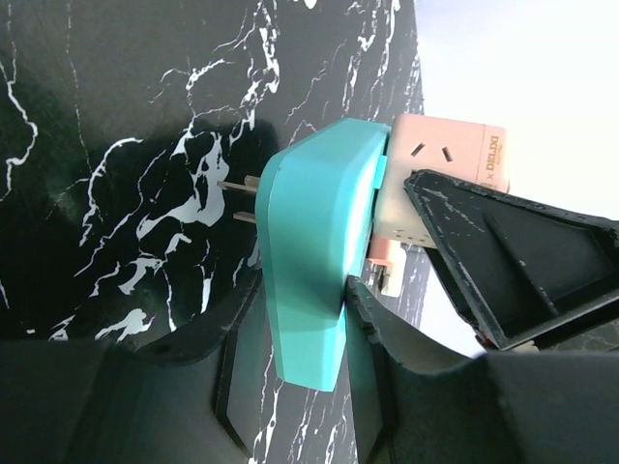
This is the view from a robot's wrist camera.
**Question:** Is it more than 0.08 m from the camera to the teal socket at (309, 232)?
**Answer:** Yes.

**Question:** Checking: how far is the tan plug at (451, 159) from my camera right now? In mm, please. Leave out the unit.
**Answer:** 172

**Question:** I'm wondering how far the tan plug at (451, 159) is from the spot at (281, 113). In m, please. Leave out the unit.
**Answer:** 0.096

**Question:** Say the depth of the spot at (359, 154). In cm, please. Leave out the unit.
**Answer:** 13.1

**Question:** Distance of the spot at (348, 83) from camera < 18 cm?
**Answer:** No.

